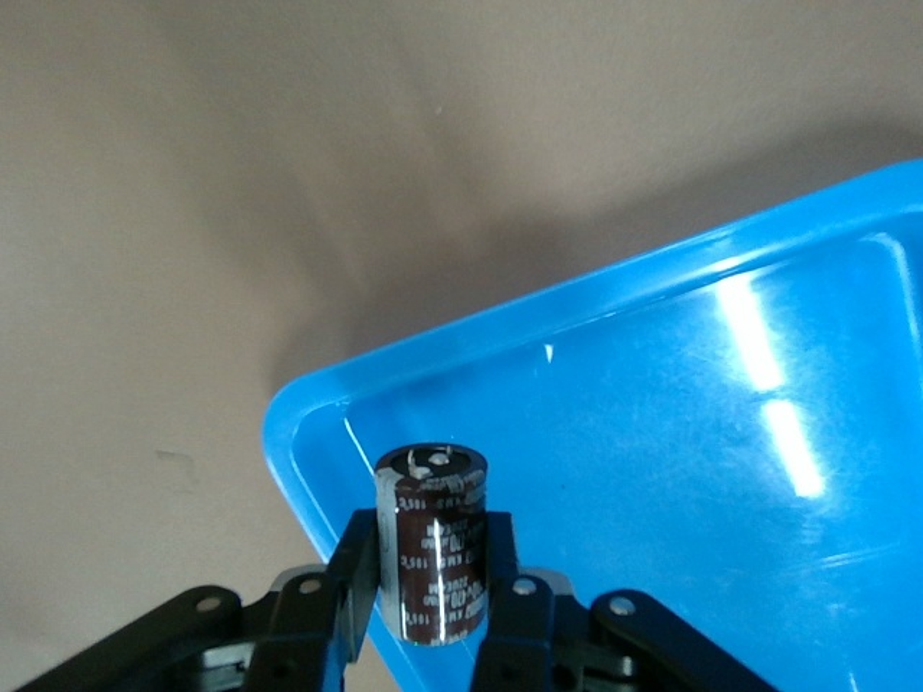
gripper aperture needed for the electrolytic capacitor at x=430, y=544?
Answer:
3 centimetres.
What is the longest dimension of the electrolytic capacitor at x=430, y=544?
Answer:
5 centimetres.
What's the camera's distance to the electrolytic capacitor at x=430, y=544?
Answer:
14 centimetres.
